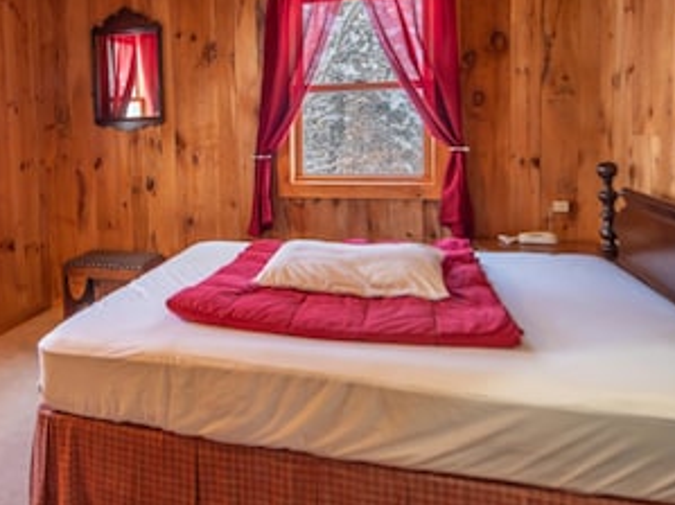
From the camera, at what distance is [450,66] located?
11.3 feet

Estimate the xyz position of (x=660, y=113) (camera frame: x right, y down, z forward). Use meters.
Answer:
(1.33, -0.61, 2.78)

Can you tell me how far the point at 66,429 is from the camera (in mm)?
1891

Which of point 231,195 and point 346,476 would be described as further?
point 231,195

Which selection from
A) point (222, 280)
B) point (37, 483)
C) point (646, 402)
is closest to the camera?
point (646, 402)

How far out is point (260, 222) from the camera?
3.79 m

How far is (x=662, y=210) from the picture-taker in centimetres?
253

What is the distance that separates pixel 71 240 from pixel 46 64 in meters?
1.26

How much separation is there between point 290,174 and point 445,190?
941mm

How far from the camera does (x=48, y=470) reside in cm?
194

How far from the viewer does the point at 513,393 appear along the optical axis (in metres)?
1.66

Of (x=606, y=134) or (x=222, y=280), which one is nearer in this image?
(x=222, y=280)

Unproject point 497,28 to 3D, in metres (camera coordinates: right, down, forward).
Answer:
(0.88, -1.29, 3.50)

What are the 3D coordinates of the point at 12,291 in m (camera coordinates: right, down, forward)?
(-2.12, 0.26, 3.73)

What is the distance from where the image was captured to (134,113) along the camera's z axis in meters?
3.86

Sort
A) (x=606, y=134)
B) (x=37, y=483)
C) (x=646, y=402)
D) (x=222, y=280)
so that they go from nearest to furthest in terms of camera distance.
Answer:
(x=646, y=402) < (x=37, y=483) < (x=222, y=280) < (x=606, y=134)

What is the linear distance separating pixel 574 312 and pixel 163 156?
8.91 ft

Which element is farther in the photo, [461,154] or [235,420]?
[461,154]

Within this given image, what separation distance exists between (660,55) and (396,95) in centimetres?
139

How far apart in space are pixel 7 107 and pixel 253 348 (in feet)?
9.24

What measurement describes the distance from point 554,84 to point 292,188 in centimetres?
160

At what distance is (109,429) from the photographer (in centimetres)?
187

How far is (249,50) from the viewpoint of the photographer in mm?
3698
